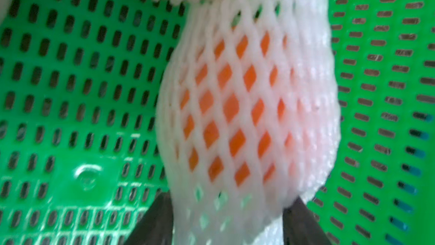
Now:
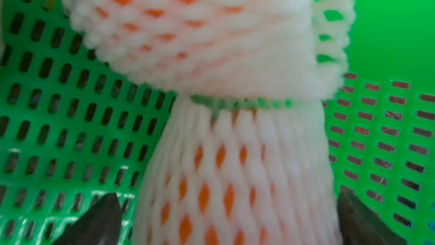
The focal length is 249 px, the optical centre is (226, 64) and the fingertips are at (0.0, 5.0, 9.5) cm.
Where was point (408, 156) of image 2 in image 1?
[394, 61]
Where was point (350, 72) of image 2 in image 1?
out of view
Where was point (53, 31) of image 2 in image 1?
out of view
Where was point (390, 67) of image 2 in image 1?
out of view
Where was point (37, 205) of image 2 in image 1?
[61, 114]
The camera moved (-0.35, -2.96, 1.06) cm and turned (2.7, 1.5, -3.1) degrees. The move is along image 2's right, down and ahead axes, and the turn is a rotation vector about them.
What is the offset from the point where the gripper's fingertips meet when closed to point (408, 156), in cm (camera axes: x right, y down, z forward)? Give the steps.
In image 1: (394, 61)
Lens distortion: small, but non-square pixels can throw off triangulation
Depth ≈ 10.8 cm
Right of the camera ≈ 7.9 cm
Down from the camera ≈ 3.8 cm
From the fingertips = (right, down, depth) - fingertips = (7.9, 3.8, 10.8) - (0.0, 5.0, 9.5) = (7.9, -1.2, 1.3) cm
If I closed now, would that point be between the fingertips? no
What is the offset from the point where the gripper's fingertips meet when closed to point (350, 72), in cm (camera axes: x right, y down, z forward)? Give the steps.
In image 1: out of view, so can't triangulate
Depth ≈ 13.5 cm
Right of the camera = (x - centre x) × depth / focal length = (350 - 226) × 13.5 / 249 = 6.7 cm
Down from the camera = (y - centre y) × depth / focal length = (72 - 64) × 13.5 / 249 = 0.4 cm
From the fingertips = (right, down, depth) - fingertips = (6.7, 0.4, 13.5) - (0.0, 5.0, 9.5) = (6.7, -4.6, 4.0) cm
If I closed now, would that point be between the fingertips? no
